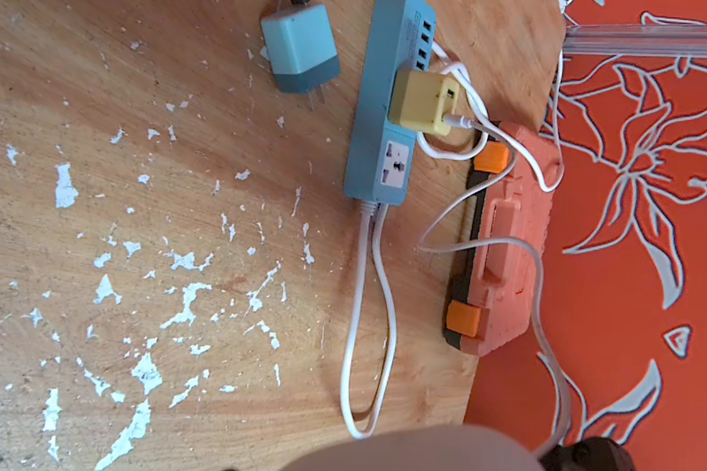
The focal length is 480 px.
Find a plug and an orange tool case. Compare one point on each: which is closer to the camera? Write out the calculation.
Plug: at (425, 95), depth ≈ 36.3 cm
Orange tool case: at (493, 289), depth ≈ 58.4 cm
Depths: 36.3 < 58.4
Closer: plug
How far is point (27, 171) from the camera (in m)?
0.213
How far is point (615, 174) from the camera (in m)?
0.814
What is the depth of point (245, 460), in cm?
35.7
